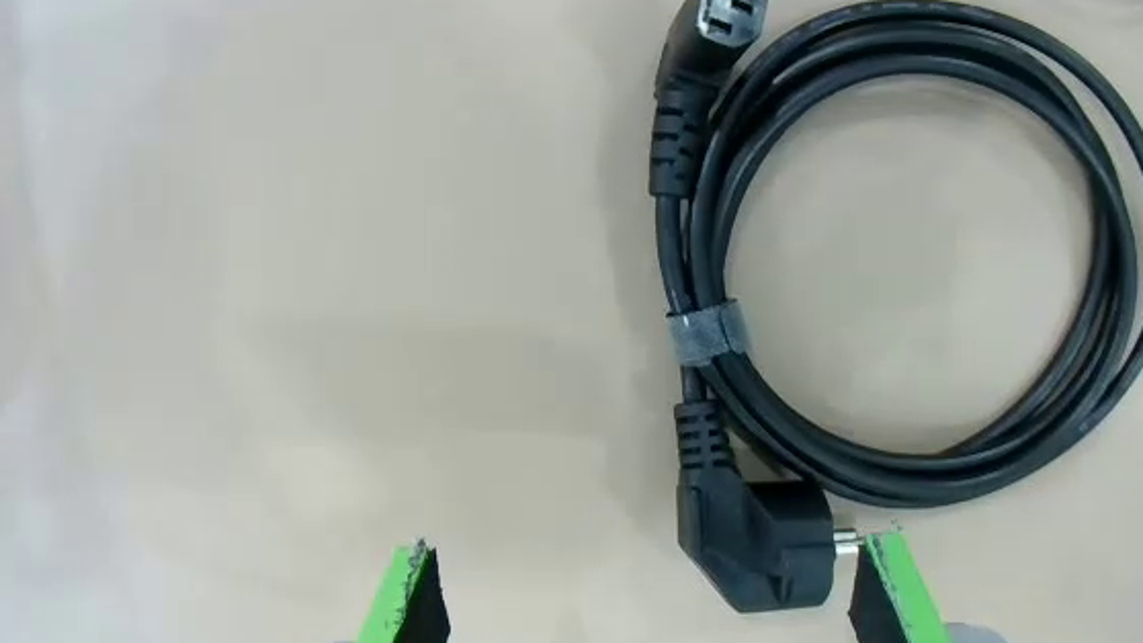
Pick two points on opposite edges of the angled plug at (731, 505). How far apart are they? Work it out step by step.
Actual span: about 4.0 cm
Endpoints: (676, 507), (826, 503)
Apparent span = sqrt((826 - 676)^2 + (507 - 503)^2) = 150 px
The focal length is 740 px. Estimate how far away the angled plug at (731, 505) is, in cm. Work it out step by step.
Depth = focal length * actual span / apparent span = 740 * 4.0 / 150 = 19.7 cm
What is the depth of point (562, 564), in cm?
22.1
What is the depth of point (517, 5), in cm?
19.3
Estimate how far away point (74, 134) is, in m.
0.20
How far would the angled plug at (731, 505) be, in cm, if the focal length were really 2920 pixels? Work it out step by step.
Depth = focal length * actual span / apparent span = 2920 * 4.0 / 150 = 77.9 cm
